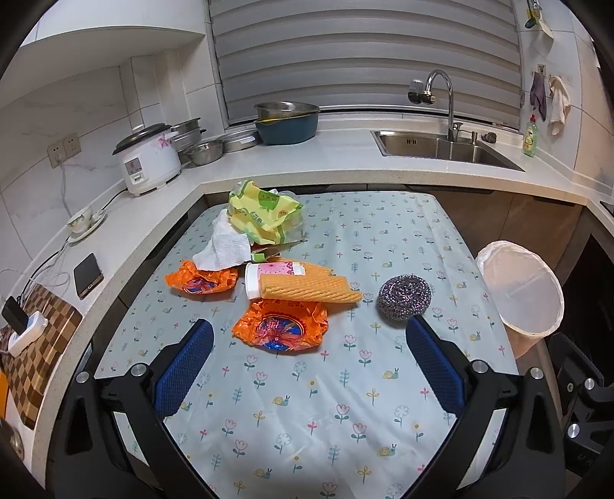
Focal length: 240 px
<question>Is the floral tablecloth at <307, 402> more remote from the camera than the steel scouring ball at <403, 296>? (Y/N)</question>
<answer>N</answer>
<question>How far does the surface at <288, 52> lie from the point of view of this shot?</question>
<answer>0.839 m</answer>
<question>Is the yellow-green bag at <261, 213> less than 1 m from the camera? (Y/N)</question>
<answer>Y</answer>
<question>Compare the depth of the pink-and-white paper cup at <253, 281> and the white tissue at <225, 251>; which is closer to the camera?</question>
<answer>the pink-and-white paper cup</answer>
